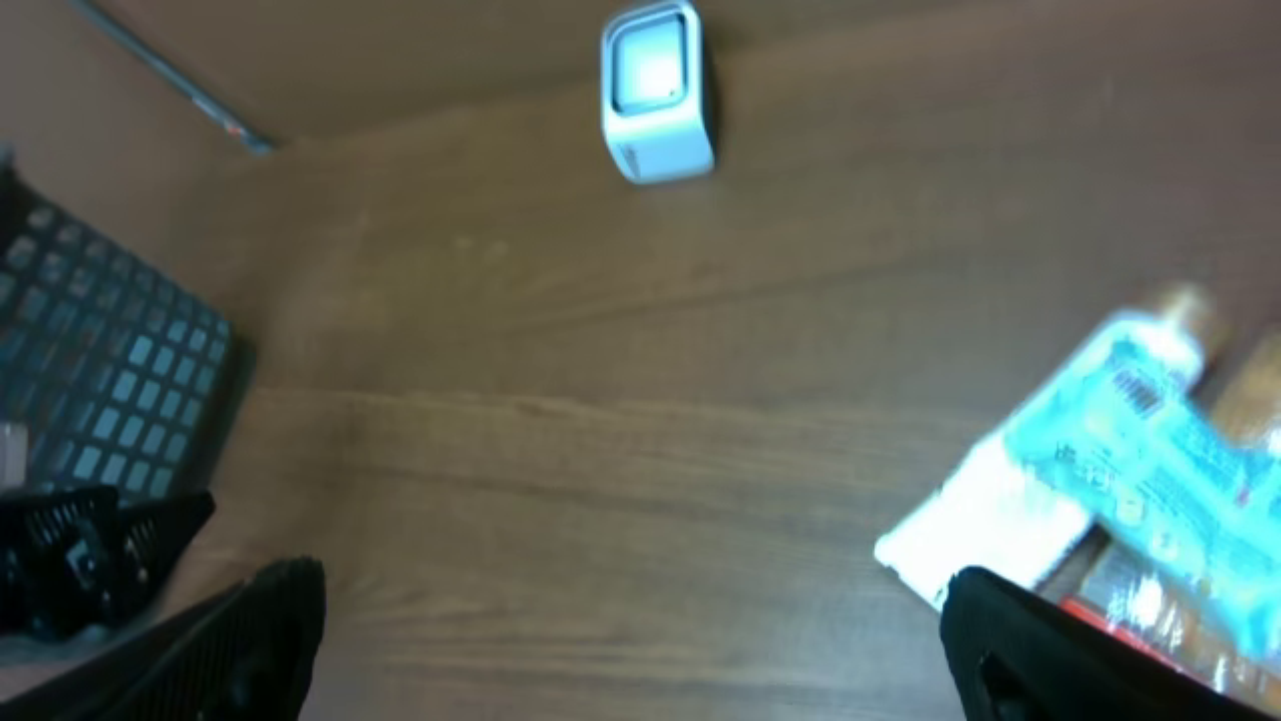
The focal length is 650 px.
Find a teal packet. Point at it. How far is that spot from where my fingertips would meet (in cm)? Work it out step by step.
Where the fingertips would meet: pixel (633, 595), depth: about 9.5 cm
Teal packet: pixel (1181, 491), depth: about 28.9 cm
Forward = object depth - fingertip depth = 28.9 - 9.5 = 19.4 cm
Right of the fingertips: about 24.6 cm
Down from the fingertips: about 2.6 cm
Distance = sqrt(forward^2 + right^2 + down^2) = sqrt(19.4^2 + 24.6^2 + 2.6^2) = 31.4 cm
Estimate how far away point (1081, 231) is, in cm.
41.4
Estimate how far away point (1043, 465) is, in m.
0.325
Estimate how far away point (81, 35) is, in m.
0.848
